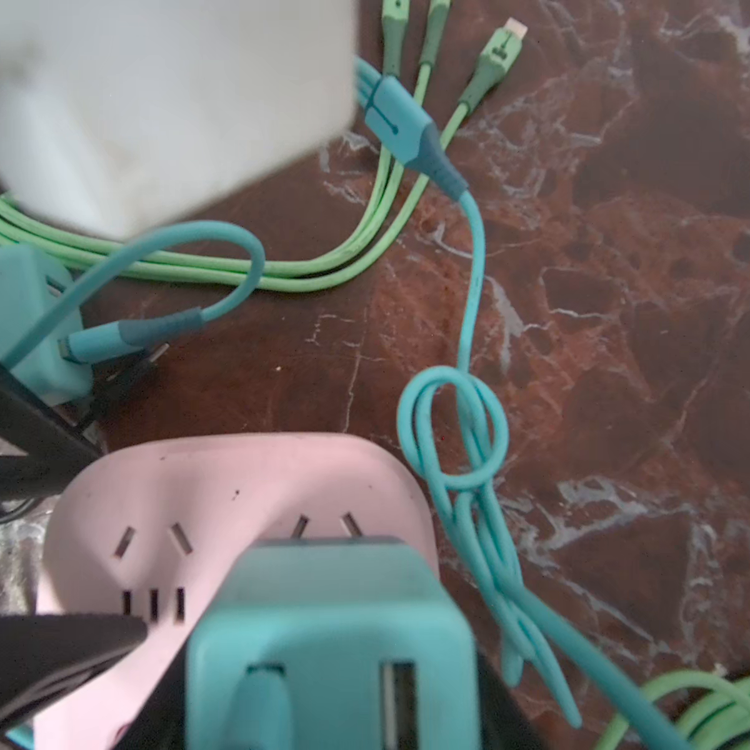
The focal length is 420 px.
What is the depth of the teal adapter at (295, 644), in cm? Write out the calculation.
Actual size ≈ 4.0 cm
Opposite edges: (189, 644), (474, 644)
Apparent size = 474 − 189 = 285 px
Distance = focal length × actual size ÷ apparent size = 420 × 4.0 ÷ 285 = 5.9 cm
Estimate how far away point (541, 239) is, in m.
0.147
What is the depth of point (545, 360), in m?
0.142
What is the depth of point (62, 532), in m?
0.102
